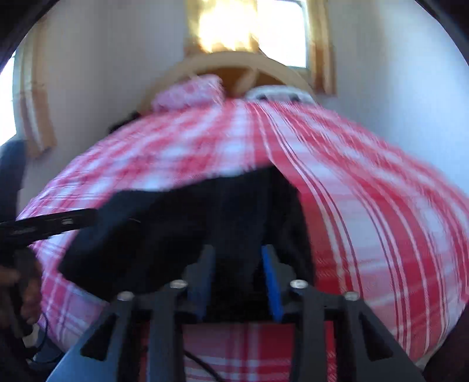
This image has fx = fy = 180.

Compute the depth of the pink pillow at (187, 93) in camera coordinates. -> 111.6 centimeters
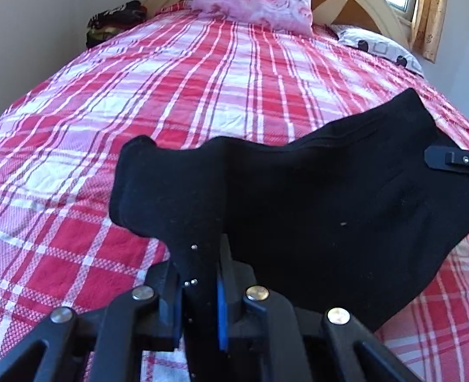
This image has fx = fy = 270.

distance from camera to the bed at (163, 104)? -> 33.5 centimeters
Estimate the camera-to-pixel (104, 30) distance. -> 107.5 centimeters
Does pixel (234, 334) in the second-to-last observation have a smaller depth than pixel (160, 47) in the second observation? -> yep
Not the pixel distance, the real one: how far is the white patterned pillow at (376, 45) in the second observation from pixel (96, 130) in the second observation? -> 146.3 centimeters
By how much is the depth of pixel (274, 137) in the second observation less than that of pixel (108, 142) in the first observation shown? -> 37.5 centimeters
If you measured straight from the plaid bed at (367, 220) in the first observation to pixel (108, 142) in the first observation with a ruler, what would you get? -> 100.0 centimeters
